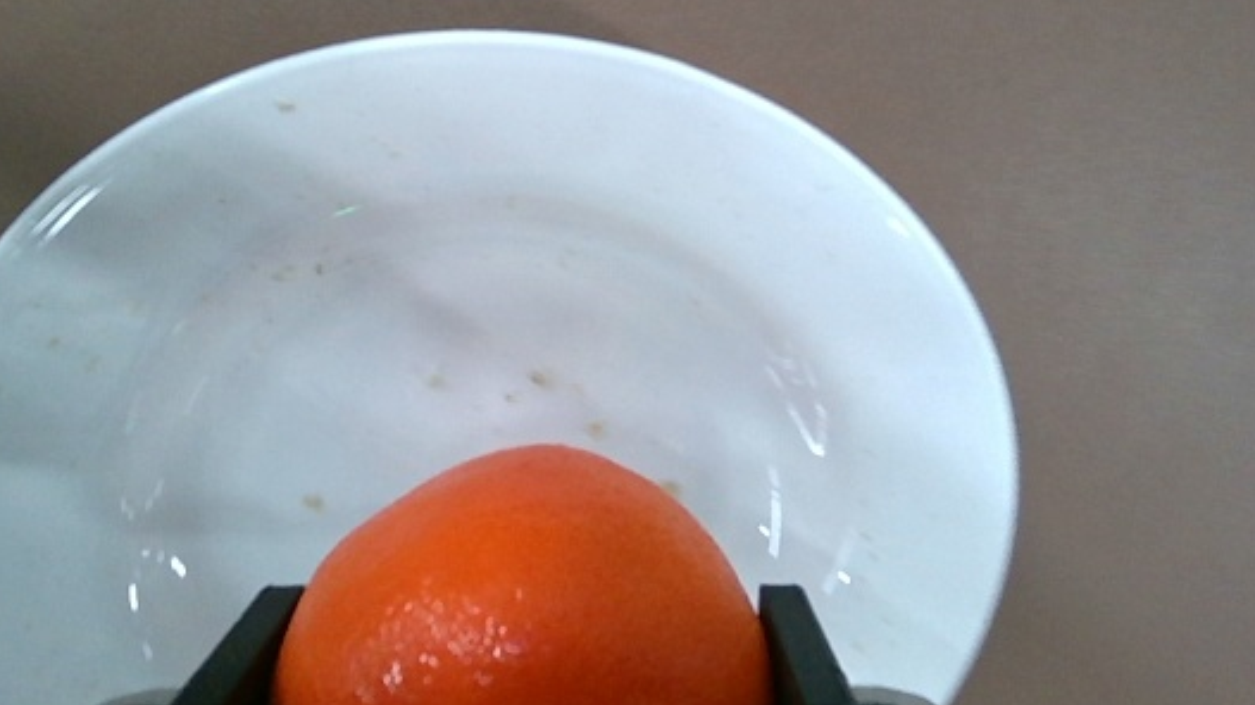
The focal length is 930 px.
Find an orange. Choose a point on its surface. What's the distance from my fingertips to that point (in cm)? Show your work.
Where the fingertips would meet: pixel (533, 618), depth ≈ 16.4 cm
Orange: pixel (527, 653), depth ≈ 12.0 cm
Ahead = object depth - fingertip depth = 12.0 - 16.4 = -4.4 cm
Right of the fingertips ≈ 0.2 cm
Down from the fingertips ≈ -1.2 cm
Straight-line distance = √(ahead² + right² + down²) = √((-4.4)² + 0.2² + (-1.2)²) = 4.6 cm
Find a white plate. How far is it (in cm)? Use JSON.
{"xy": [439, 236], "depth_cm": 19.0}
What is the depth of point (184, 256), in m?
0.174
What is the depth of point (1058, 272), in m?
0.225
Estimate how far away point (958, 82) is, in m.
0.205
